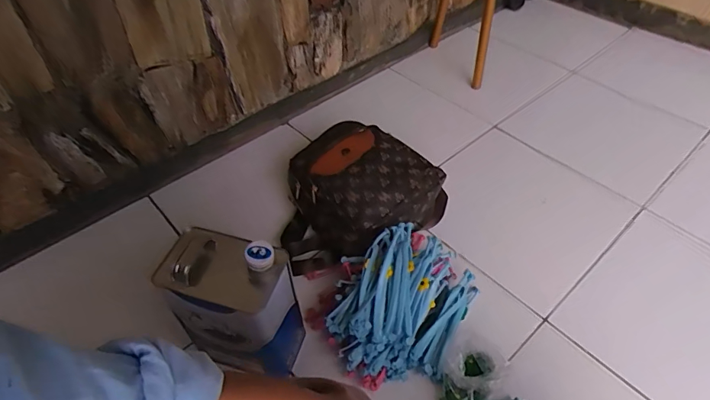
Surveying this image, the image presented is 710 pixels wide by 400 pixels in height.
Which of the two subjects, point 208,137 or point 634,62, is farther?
point 634,62

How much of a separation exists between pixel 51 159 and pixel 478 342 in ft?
2.757

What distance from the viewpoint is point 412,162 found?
848mm

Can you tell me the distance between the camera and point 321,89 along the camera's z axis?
1153mm

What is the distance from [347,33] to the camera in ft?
3.751

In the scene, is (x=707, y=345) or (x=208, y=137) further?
(x=208, y=137)

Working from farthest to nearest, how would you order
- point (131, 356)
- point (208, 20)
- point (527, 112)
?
point (527, 112) → point (208, 20) → point (131, 356)

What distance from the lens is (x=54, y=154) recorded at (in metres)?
0.810

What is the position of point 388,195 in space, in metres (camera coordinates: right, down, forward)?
(0.061, -0.008, 0.804)

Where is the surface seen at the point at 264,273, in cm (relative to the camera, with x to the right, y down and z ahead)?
(-12.0, 9.8, 57.8)

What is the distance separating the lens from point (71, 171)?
2.763 feet

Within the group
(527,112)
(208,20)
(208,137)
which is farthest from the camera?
(527,112)

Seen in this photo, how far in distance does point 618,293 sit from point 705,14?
107.5cm

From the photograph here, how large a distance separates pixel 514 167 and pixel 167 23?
807mm

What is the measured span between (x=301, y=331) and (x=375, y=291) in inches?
6.48

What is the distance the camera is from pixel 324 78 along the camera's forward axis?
116.4 centimetres

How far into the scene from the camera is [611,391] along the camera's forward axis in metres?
0.676

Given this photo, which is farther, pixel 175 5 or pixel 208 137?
pixel 208 137

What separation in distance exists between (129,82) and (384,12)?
678 millimetres

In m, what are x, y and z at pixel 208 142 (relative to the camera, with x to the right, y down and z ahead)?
(-0.345, -0.135, 1.024)

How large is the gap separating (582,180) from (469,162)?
0.861 ft

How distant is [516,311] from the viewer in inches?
31.56

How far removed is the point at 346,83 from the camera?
1.222m
